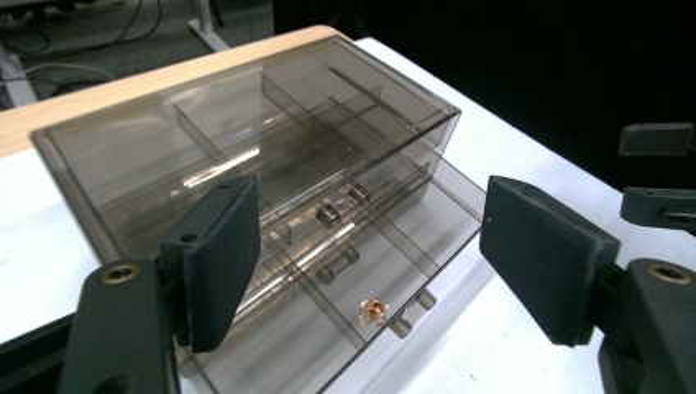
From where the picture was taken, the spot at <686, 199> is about 7.8 inches away.
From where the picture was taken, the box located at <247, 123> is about 9.9 inches away.
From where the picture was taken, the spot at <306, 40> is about 21.0 inches away.
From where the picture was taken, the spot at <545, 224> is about 3.2 inches away.
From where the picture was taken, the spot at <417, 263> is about 11.0 inches away.
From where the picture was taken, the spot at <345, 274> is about 10.5 inches away.
